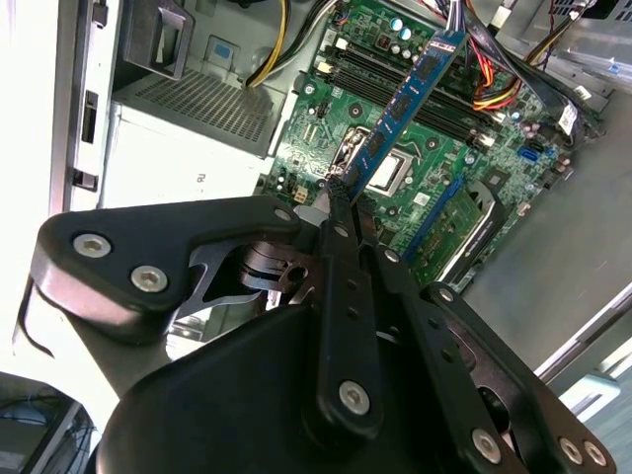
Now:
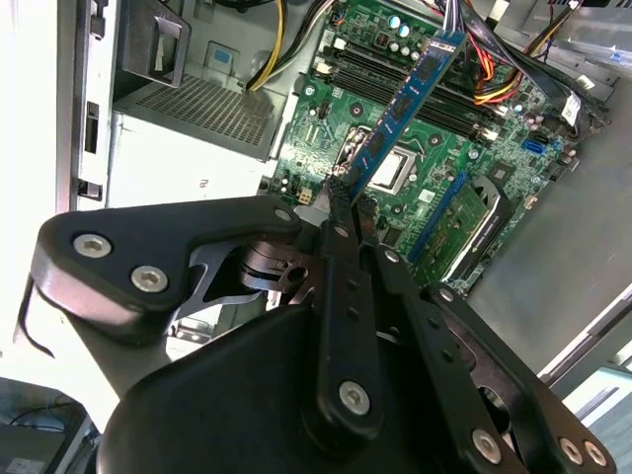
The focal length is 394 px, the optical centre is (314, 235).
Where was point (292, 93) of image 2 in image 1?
[292, 91]
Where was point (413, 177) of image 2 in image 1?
[409, 179]
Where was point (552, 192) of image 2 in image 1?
[545, 199]
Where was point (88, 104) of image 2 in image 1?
[87, 92]
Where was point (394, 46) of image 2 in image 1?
[395, 49]
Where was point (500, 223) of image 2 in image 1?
[493, 229]
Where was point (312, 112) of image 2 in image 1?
[311, 110]
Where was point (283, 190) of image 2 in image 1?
[279, 187]
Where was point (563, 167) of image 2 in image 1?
[557, 175]
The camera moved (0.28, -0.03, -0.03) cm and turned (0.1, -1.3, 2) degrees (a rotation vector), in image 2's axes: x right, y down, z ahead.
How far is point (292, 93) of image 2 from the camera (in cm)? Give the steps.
In image 1: (292, 91)
Lens distortion: small
With the camera's turn undone = (292, 91) rotated by (-0.1, 1.3, -2) degrees = (296, 93)
Parallax in x = 296 - 292 = 4 px, too small to triangulate
Depth by eye ≈ 33.5 cm
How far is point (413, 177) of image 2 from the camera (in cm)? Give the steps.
In image 1: (409, 179)
Lens distortion: small
With the camera's turn undone = (409, 179) rotated by (-0.1, 1.3, -2) degrees = (416, 176)
Parallax in x = 416 - 413 = 3 px, too small to triangulate
Depth by eye ≈ 35.9 cm
